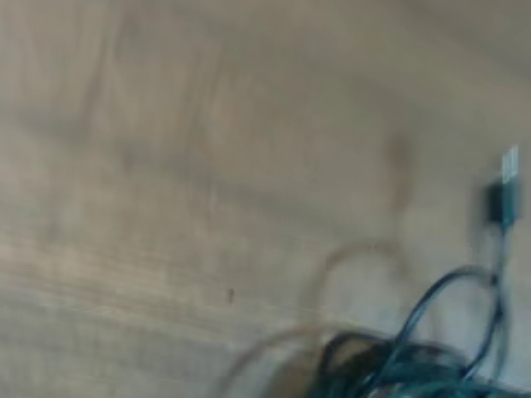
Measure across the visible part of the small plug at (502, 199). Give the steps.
Real size ≈ 3.2 cm
Edge pixels: (502, 160), (502, 228)
Size in the image = 228 − 160 = 68 px
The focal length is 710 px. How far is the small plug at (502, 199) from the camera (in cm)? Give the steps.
Distance = focal length × real size / size in the image = 710 × 3.2 / 68 = 33.4 cm
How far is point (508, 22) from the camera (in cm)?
33.0
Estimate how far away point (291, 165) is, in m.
0.27
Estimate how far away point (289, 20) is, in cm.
27.1
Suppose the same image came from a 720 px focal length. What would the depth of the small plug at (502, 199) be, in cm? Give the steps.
Distance = focal length × real size / size in the image = 720 × 3.2 / 68 = 33.9 cm
